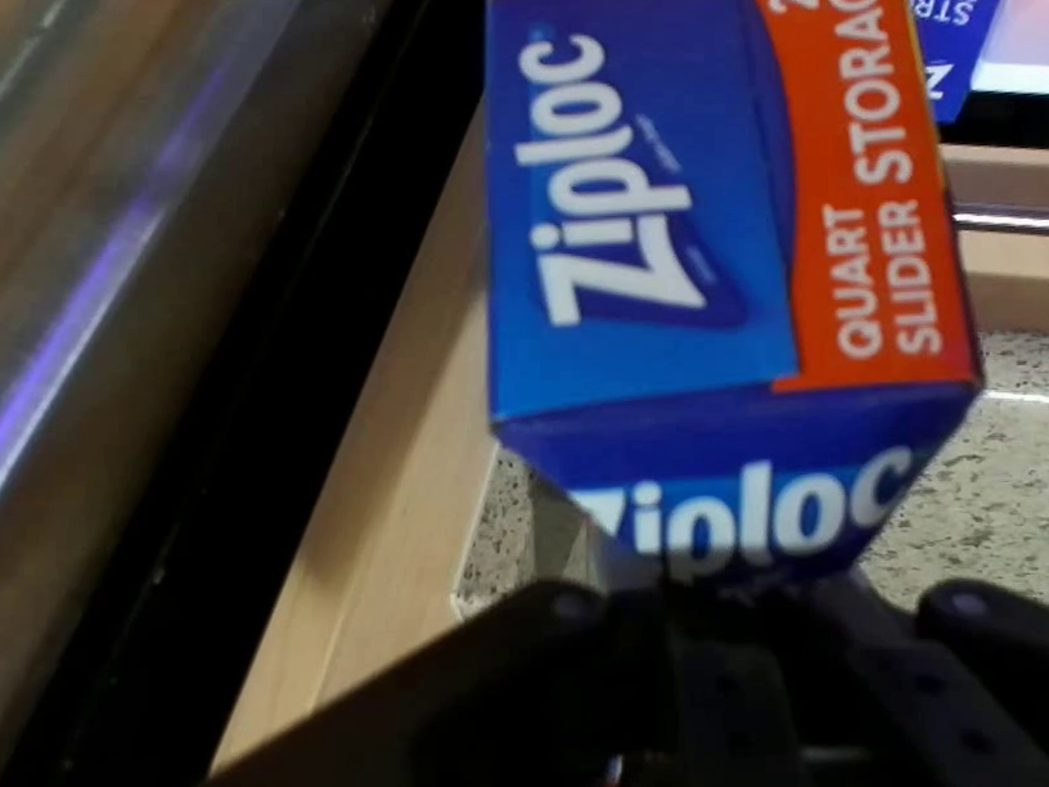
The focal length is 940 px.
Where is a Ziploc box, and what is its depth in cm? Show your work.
Pixel: (739, 367)
Edge pixels: (491, 279), (961, 274)
Size in the image = √((961 - 491)² + (279 - 274)²) = 470 px
Physical size ≈ 4.8 cm
Distance = focal length · physical size / size in the image = 940 · 4.8 / 470 = 9.6 cm
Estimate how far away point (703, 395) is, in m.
0.094
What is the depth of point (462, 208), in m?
0.307
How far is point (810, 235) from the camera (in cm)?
9.8
